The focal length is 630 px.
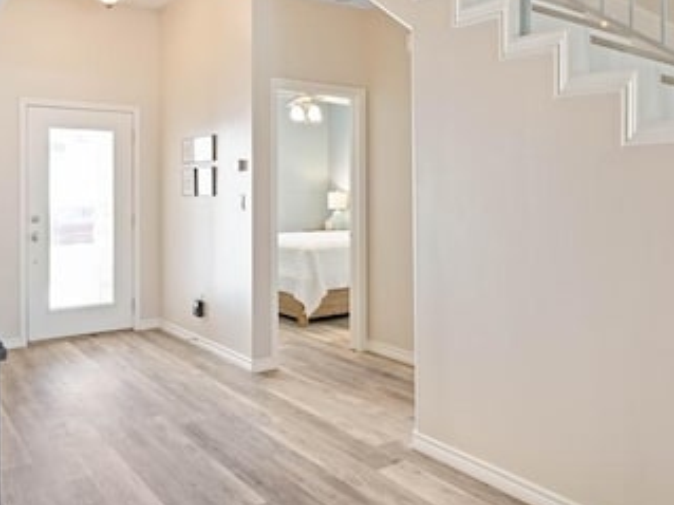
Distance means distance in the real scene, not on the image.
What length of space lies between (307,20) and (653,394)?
11.7ft

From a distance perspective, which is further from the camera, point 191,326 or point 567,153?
point 191,326

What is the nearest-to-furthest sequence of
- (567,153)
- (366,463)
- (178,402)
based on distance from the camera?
(567,153), (366,463), (178,402)

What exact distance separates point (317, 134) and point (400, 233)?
470cm

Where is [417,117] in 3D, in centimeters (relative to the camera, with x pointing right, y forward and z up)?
(40, 309, 68)

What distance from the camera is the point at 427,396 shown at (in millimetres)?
3194

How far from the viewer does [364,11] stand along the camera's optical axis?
5023 millimetres

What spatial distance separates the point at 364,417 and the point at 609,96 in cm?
227

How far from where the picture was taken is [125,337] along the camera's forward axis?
18.3ft

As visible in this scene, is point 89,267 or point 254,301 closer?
point 254,301

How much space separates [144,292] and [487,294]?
3.88 meters

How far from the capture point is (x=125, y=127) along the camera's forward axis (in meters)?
5.65

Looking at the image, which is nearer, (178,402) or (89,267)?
(178,402)

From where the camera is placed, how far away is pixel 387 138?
4942 mm

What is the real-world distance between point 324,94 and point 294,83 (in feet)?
1.01

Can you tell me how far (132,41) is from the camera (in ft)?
18.4

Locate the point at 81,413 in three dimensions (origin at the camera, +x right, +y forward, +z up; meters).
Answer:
(-1.52, 3.77, -0.94)

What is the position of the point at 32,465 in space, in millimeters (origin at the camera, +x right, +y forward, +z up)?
(-1466, 3080, -1013)

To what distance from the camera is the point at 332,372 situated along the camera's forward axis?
15.3ft

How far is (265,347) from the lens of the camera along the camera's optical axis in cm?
465

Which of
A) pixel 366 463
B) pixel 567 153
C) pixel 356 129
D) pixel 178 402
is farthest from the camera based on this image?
pixel 356 129

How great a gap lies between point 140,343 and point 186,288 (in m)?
0.59

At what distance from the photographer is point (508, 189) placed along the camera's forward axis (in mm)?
2698
